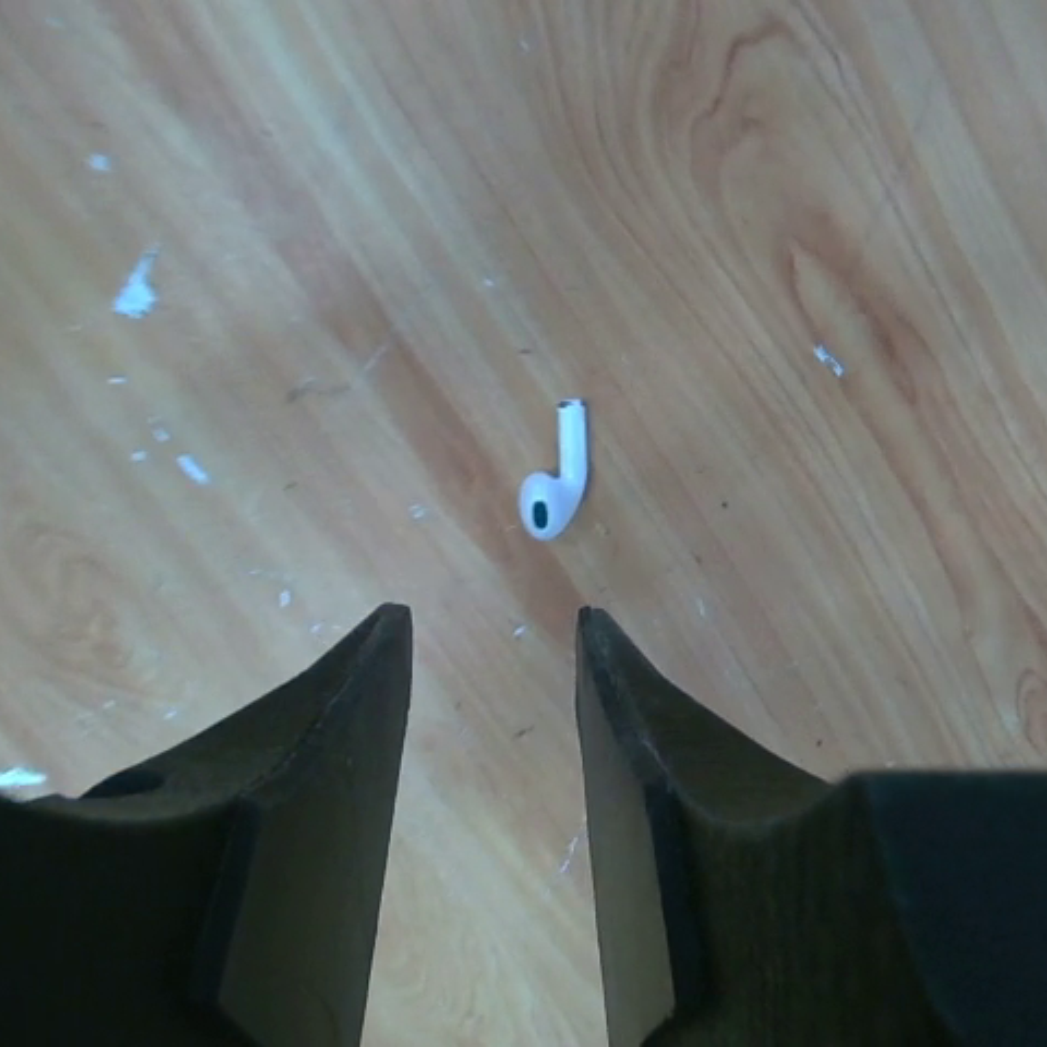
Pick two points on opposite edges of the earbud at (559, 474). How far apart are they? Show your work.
True span: about 3.0 cm
Opposite edges: (532, 536), (586, 417)
Span in the image = sqrt((586 - 532)^2 + (536 - 417)^2) = 131 px
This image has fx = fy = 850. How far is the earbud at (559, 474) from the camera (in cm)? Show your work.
Depth = focal length * true span / span in the image = 850 * 3.0 / 131 = 19.5 cm
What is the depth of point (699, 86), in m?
0.181
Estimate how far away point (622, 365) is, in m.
0.197
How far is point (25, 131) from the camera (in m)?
0.184
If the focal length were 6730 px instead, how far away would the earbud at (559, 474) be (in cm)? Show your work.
Depth = focal length * true span / span in the image = 6730 * 3.0 / 131 = 154.1 cm
